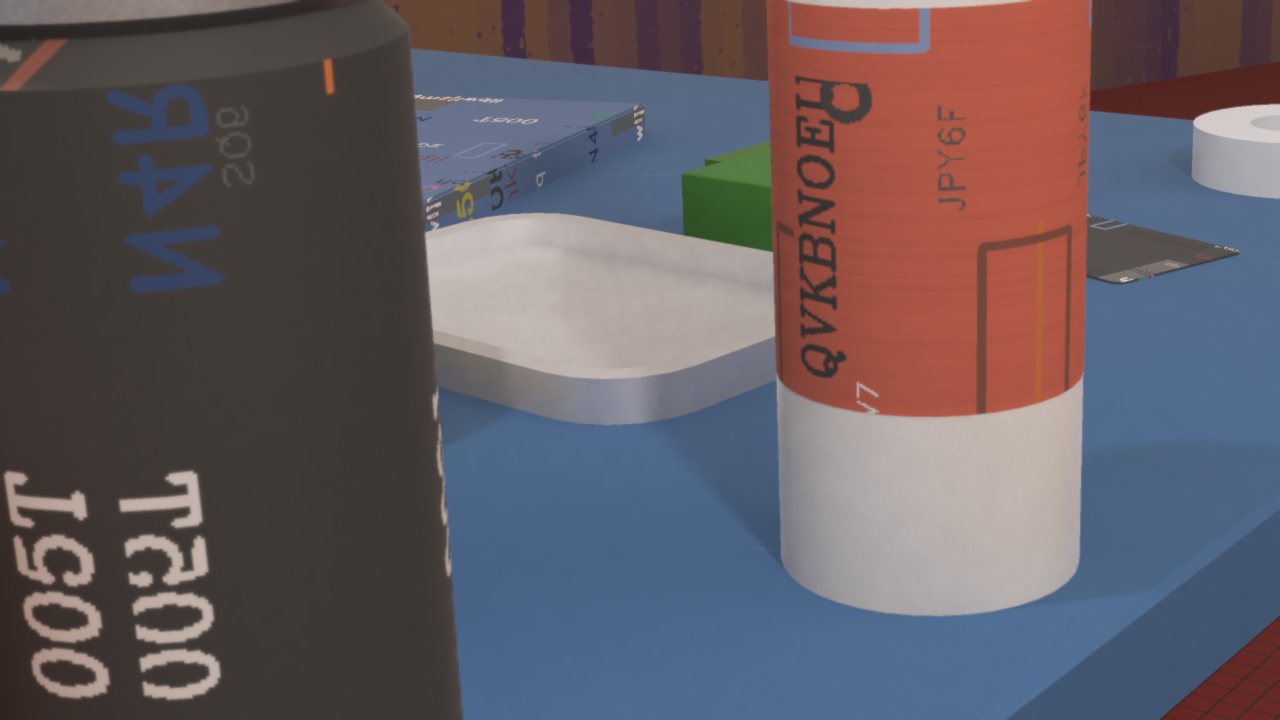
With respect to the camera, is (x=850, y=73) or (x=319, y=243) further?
(x=850, y=73)

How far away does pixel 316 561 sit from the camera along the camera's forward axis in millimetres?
255

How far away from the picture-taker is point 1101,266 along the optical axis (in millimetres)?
619

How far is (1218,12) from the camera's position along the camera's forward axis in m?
4.54

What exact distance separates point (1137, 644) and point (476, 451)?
0.17m

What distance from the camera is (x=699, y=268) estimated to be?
0.62 meters

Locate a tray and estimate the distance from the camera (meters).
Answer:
[597, 317], 0.582 meters

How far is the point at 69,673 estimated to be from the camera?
0.833 feet

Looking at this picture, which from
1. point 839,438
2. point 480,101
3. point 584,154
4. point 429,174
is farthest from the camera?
point 480,101

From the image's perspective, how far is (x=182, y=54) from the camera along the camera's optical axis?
0.23 m

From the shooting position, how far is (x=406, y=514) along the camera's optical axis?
0.875ft

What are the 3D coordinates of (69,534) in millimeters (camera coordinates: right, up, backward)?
(-69, -21, -248)

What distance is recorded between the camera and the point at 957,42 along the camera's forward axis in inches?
14.06

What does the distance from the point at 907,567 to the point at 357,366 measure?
0.16 metres

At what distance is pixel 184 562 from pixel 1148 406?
0.31 meters

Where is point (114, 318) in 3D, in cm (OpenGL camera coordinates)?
(-6.1, 0.5, -23.9)

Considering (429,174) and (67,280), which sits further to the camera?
(429,174)

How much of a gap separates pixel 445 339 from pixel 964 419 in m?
0.20
